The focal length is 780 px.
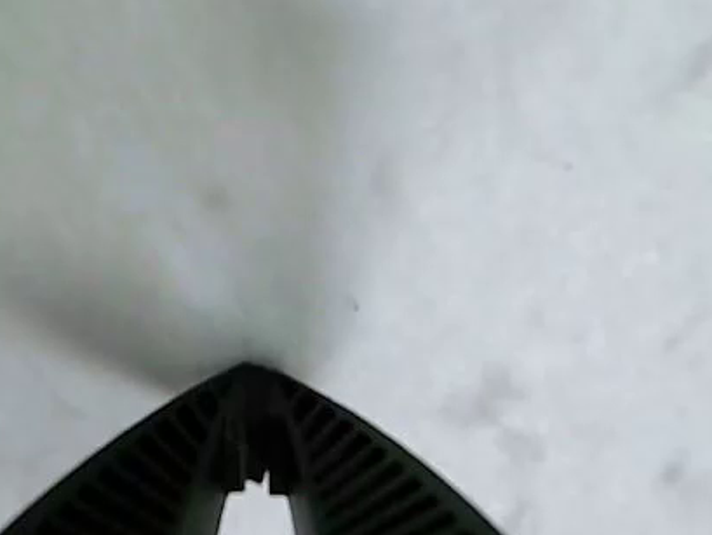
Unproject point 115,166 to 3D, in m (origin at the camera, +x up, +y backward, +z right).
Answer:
(0.016, -0.124, -0.038)

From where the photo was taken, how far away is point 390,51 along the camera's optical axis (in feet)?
0.392

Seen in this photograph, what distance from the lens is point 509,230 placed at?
0.135 metres

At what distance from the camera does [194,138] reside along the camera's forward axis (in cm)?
12.3

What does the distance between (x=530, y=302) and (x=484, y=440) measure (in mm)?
32

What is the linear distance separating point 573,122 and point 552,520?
8.7cm

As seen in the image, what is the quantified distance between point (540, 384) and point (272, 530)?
0.062 m

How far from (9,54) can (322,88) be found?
4.7 centimetres

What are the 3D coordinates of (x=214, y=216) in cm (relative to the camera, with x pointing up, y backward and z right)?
(0.8, -13.0, -2.4)

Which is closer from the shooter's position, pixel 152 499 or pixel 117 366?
pixel 152 499

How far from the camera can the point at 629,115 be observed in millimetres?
127

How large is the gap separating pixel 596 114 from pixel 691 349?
0.051 metres

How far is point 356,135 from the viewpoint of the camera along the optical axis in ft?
0.412

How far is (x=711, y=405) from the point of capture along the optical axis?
15.6 cm

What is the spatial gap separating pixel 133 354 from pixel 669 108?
0.326 ft

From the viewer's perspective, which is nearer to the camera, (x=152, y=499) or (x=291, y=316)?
(x=152, y=499)

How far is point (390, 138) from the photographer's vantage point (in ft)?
0.414

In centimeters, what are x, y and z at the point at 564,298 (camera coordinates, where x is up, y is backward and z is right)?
(-0.6, -14.2, 3.7)

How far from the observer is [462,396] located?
0.152 meters

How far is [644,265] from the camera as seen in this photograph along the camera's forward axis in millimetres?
140
